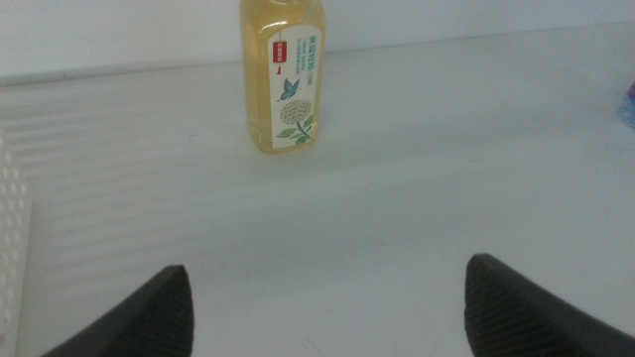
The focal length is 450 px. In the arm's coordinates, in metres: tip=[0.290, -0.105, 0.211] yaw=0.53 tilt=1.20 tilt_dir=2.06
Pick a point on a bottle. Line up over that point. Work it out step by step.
Bottle: pixel (283, 24)
Going straight down, the gripper lands: below the picture
Offset right in the picture ≈ -0.022 m
Offset up in the picture ≈ 0.241 m
Picture right, in the arm's axes = (cos(yaw), sin(yaw)) = (cos(0.53), sin(0.53)) = (0.863, 0.506)
Picture up, in the arm's axes = (-sin(yaw), cos(yaw)) = (-0.506, 0.863)
Move = offset right × picture right + offset up × picture up = -0.022 × (0.863, 0.506) + 0.241 × (-0.506, 0.863) = (-0.141, 0.197) m
New position = tip + move = (0.290, -0.105) + (-0.141, 0.197) = (0.149, 0.092) m
Length of the move = √((-0.141)² + 0.197²) = 0.242 m
Lined up to begin with (within 0.02 m)? 0.242 ≥ 0.02, so no
